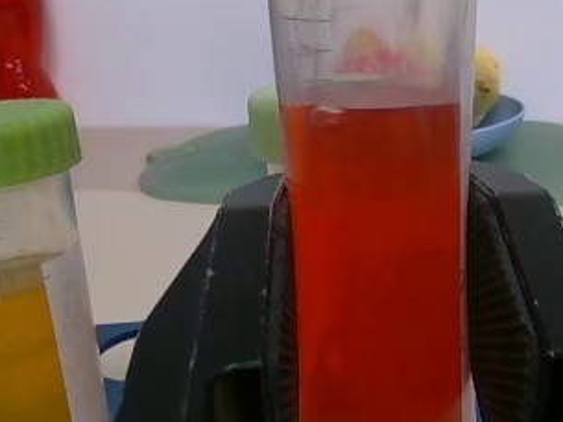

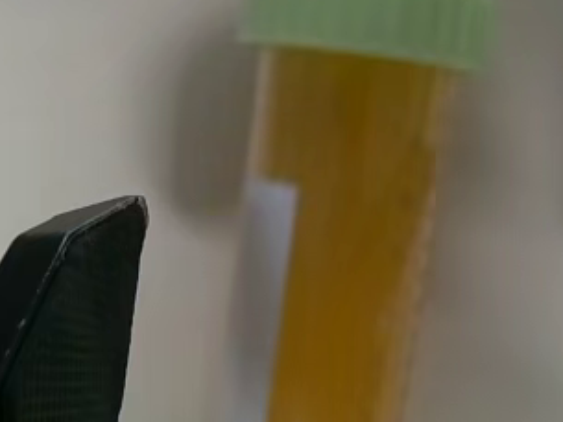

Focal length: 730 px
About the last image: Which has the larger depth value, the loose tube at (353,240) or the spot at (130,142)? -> The spot at (130,142)
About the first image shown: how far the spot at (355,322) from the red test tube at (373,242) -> 1.1 centimetres
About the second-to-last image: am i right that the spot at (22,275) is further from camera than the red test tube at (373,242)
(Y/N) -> Y
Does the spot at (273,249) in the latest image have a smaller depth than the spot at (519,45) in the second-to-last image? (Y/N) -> Y
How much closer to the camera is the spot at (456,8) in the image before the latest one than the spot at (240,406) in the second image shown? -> 2.5 centimetres
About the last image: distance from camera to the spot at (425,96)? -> 9.7 centimetres
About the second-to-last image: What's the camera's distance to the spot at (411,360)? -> 9.1 centimetres
